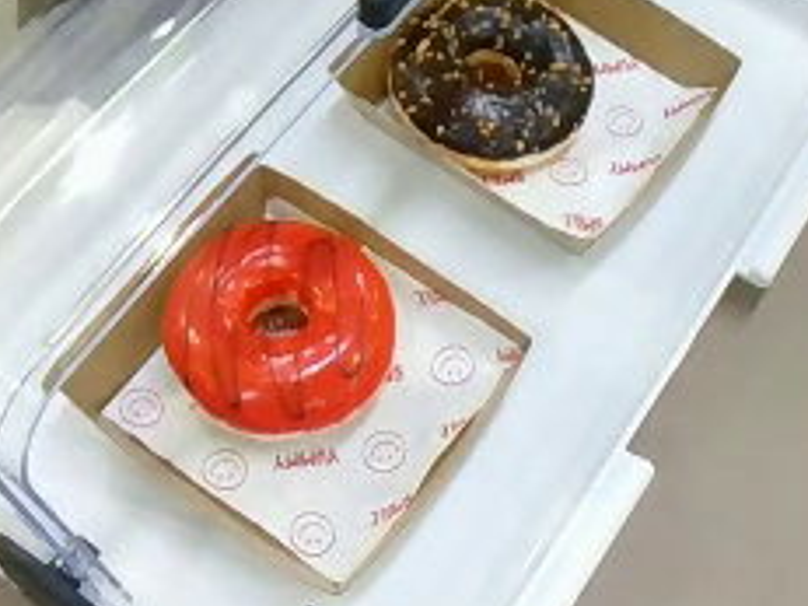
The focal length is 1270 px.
For my lab report, what is the width of the red glazed donut seen at (x=278, y=310)?
Answer: approx. 9.1 cm
How far is it from the red glazed donut seen at (x=278, y=310) over to the chocolate donut seen at (x=487, y=71)?
Answer: approx. 14.9 cm
